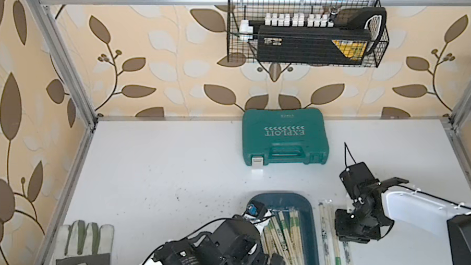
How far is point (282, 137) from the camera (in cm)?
111.9
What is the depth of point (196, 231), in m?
0.624
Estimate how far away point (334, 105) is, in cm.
121.7
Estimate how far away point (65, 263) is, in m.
0.924
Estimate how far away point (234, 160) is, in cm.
112.3
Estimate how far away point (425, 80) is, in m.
1.146
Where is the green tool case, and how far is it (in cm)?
(270, 135), 111.7 cm
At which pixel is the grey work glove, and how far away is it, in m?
(82, 258), 0.934 m
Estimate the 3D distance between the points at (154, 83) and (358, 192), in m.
0.689
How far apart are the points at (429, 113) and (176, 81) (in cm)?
81.6
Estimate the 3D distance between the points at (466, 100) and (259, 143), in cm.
65.3
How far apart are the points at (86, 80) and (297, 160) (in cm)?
67.4
